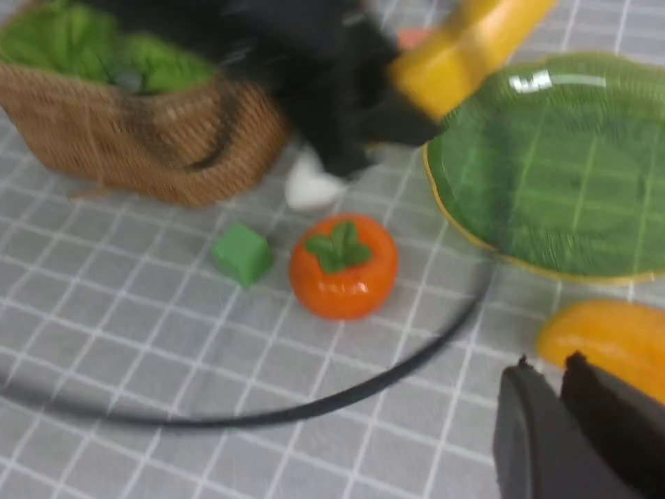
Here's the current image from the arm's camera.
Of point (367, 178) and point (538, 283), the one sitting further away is point (367, 178).
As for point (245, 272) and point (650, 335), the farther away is point (245, 272).
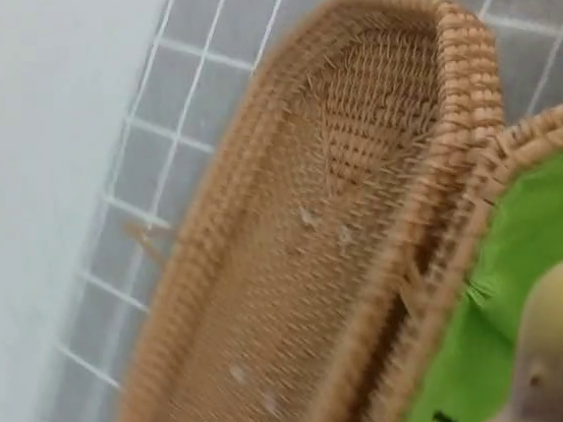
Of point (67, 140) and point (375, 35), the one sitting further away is point (67, 140).
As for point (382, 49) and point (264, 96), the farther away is point (264, 96).
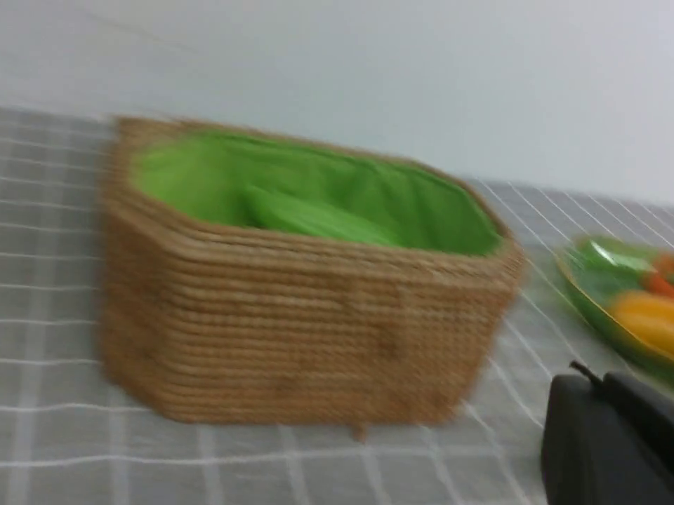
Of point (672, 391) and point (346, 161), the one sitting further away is point (672, 391).
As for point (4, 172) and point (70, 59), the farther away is point (70, 59).
